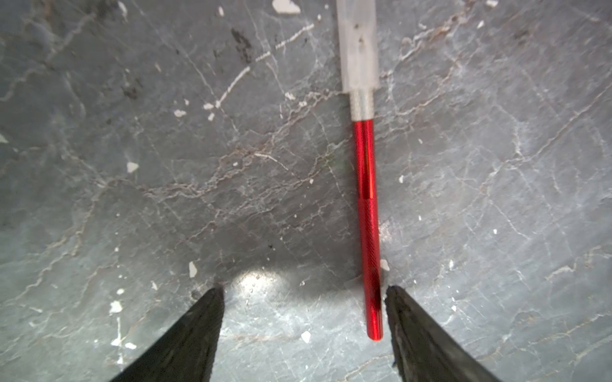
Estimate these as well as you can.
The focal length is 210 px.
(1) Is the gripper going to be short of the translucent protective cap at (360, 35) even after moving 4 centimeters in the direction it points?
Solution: no
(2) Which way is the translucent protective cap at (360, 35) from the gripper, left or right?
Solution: right
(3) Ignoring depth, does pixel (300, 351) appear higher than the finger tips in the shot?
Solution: no
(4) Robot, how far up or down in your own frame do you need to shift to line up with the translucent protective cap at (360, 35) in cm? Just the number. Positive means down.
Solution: -9.7
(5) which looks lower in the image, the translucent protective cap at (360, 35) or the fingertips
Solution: the fingertips
